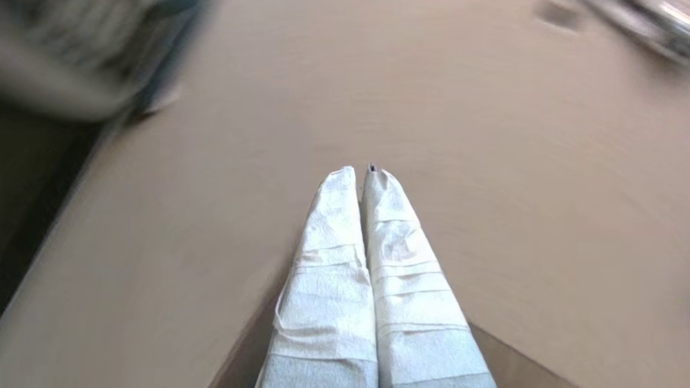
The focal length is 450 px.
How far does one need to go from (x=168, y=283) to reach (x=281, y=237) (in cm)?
13.4

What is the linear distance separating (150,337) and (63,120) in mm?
235

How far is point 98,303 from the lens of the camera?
1.519ft

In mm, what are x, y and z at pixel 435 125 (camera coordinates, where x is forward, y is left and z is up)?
(456, -89, 68)

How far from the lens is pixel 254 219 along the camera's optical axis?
460 millimetres

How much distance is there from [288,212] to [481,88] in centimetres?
23.0

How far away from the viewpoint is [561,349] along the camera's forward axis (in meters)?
0.419

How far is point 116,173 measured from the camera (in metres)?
0.482

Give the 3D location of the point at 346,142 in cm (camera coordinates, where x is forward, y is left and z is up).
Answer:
(46.3, 0.0, 5.3)

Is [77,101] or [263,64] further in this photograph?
[263,64]

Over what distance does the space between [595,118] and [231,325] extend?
0.410 metres

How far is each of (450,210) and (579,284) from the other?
135 mm

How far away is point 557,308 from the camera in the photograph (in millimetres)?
423

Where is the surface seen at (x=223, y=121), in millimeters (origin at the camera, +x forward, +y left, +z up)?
(477, 132, 79)

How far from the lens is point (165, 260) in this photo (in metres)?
0.463

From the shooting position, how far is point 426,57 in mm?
464

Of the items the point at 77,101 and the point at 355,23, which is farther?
the point at 355,23

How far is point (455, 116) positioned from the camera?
45.5cm

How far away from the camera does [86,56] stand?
369mm

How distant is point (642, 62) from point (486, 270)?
0.792 ft
